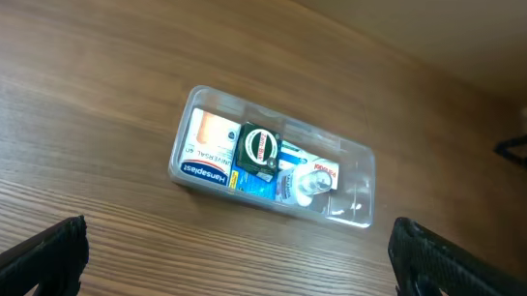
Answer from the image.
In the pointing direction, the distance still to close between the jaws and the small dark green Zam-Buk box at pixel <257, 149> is 34 cm.
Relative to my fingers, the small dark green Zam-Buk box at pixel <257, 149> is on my right.
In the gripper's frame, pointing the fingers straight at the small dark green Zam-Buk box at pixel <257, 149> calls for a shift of 3 cm right and 18 cm down.
